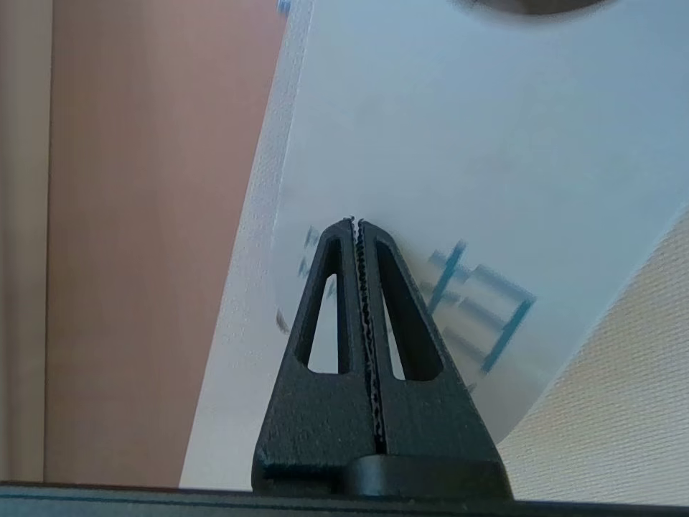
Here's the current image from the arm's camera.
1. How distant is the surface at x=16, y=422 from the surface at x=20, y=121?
approximately 0.338 m
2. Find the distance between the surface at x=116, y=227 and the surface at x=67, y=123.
approximately 0.098 m
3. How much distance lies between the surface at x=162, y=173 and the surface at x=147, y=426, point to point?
approximately 0.265 m
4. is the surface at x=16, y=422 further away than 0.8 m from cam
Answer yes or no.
no
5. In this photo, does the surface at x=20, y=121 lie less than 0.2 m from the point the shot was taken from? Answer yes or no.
no
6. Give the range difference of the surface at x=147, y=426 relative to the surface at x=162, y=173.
approximately 0.113 m
